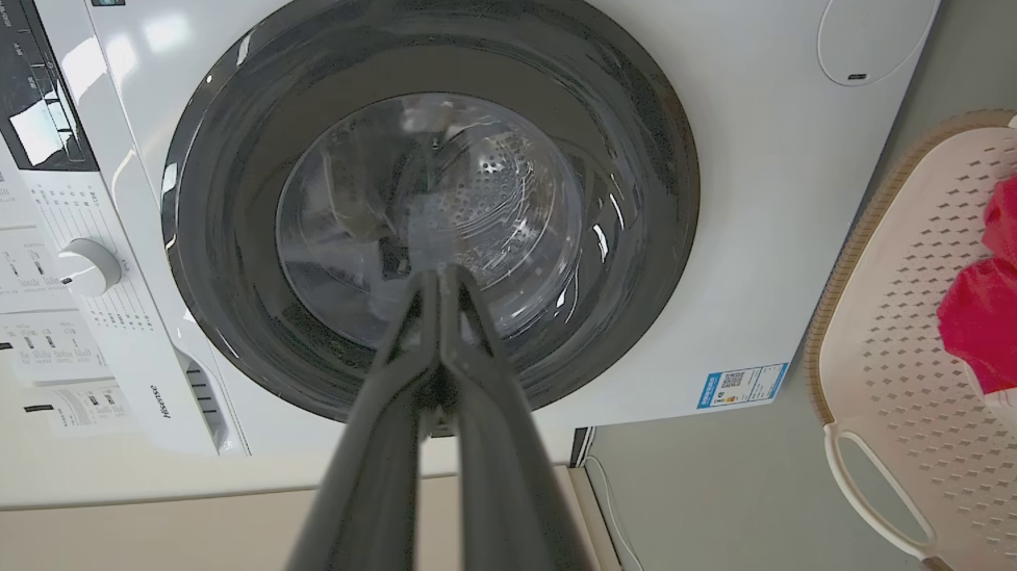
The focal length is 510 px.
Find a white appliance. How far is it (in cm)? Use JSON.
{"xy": [656, 21], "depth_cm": 43.5}
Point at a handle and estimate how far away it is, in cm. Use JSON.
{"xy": [840, 470], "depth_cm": 42.3}
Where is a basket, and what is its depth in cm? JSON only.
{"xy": [998, 510], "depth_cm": 36.8}
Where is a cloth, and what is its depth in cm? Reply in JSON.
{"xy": [1002, 325], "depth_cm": 38.9}
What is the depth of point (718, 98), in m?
0.47
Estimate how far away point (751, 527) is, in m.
0.85
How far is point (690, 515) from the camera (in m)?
1.06
